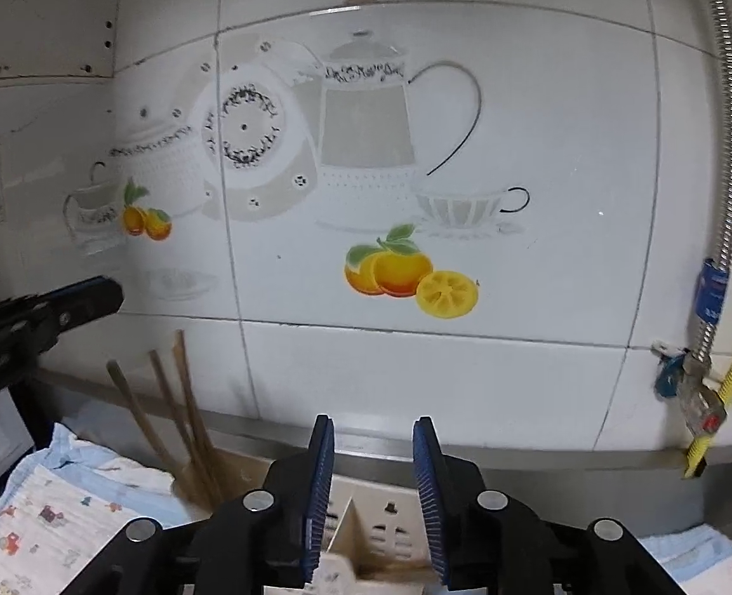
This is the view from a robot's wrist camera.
1. Distance of pixel (520, 284) from the lens, in millimetres? Return JSON.
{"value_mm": 268}
2. Distance of pixel (234, 65) from the lens, in millimetres? Return JSON.
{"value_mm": 252}
3. Distance of pixel (209, 46) from the lens, in millimetres? Return JSON.
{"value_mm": 249}
4. Distance of pixel (153, 381) from the lens, in millimetres? Return JSON.
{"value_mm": 391}
